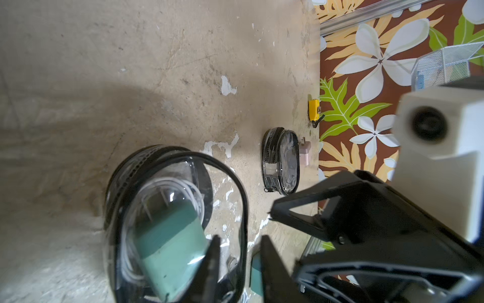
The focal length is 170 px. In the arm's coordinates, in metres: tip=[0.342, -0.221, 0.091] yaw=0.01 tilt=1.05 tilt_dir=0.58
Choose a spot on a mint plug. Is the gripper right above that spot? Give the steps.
Mint plug: at (170, 236)
Where the gripper would land: (190, 227)
Gap right in the picture ~ -0.015 m
Gap up in the picture ~ -0.001 m
Picture right, in the arm's axes = (cos(yaw), sin(yaw)) = (cos(0.01), sin(0.01)) = (1.000, 0.010)
Picture up, in the arm's axes = (-sin(yaw), cos(yaw)) = (-0.010, 1.000)
Move = gap right * picture right + gap up * picture up = -0.015 * (1.000, 0.010) + (-0.001) * (-0.010, 1.000) = (-0.015, -0.001) m
Target = tip + move = (0.342, -0.221) + (-0.015, -0.001) = (0.327, -0.222) m
Distance to move = sqrt((-0.015)**2 + (-0.001)**2) = 0.015 m
Lined up (within 0.02 m)? 0.015 < 0.02, so yes
